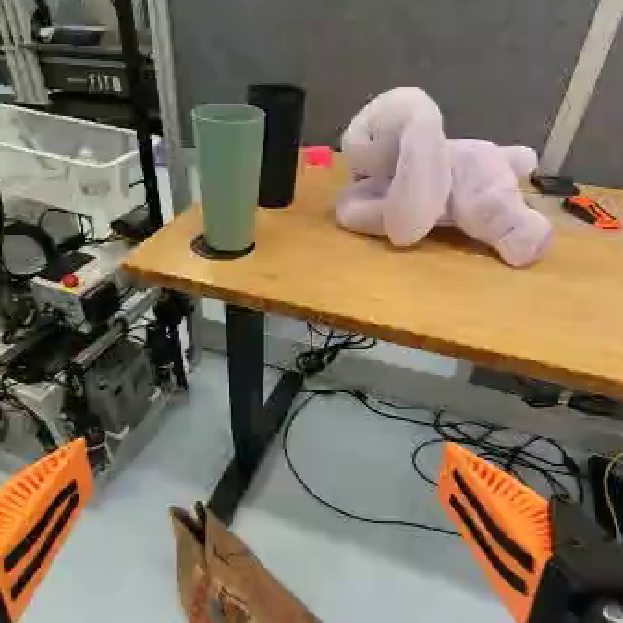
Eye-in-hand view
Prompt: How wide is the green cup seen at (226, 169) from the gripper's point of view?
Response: 76mm

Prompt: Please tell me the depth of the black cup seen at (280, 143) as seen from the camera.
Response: 648mm

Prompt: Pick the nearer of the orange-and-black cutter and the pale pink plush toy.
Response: the pale pink plush toy

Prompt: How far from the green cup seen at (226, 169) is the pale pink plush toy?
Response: 276mm

